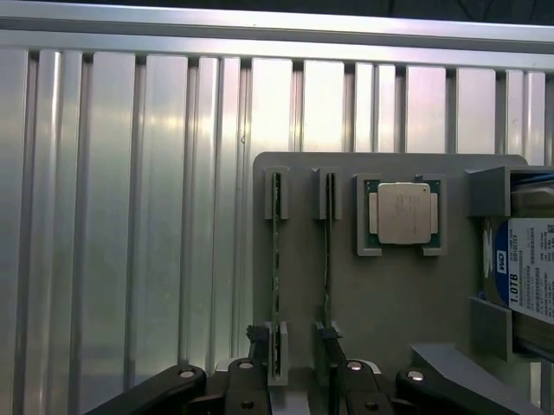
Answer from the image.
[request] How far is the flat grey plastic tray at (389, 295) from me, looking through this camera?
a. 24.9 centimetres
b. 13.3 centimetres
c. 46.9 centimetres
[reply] a
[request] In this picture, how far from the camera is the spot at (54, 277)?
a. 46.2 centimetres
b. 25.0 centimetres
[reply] b
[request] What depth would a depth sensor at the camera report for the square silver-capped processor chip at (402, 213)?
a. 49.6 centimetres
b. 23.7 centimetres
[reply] b
